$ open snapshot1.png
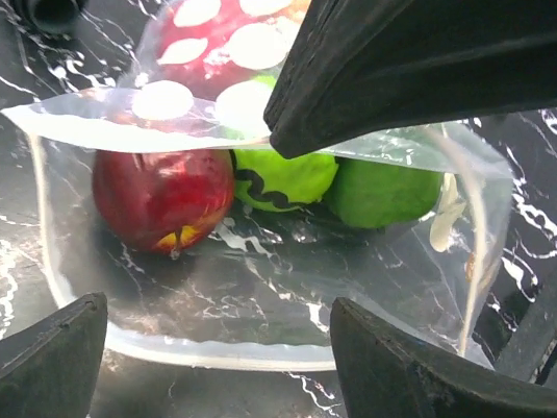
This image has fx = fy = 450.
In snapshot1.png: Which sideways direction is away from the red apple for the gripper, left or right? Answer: right
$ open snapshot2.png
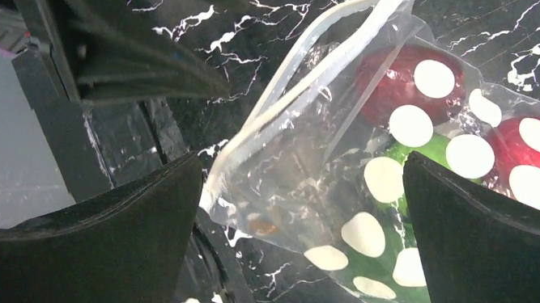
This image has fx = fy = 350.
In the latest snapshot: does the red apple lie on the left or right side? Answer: right
